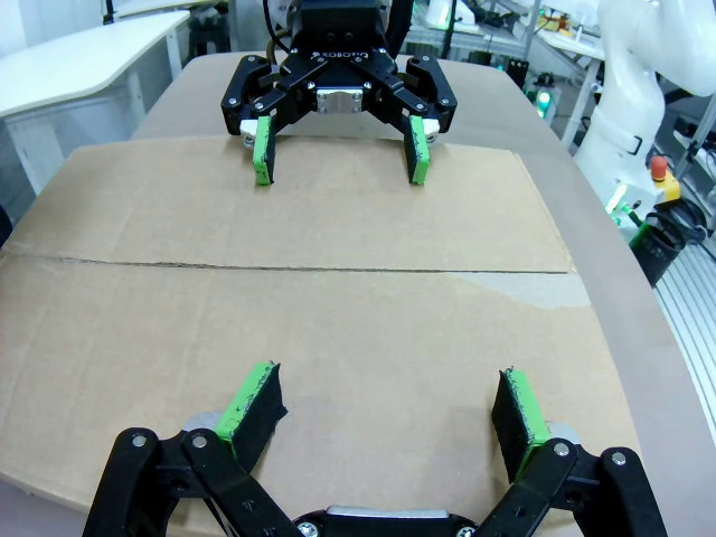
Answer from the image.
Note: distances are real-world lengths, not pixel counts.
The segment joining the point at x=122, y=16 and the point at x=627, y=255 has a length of 172 centimeters.
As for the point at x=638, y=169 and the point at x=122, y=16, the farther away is the point at x=122, y=16.
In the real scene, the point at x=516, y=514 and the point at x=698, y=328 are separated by 66 centimeters, point to point.
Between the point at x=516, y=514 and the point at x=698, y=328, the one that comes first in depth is the point at x=516, y=514.
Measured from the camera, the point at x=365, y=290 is 19 centimeters away.
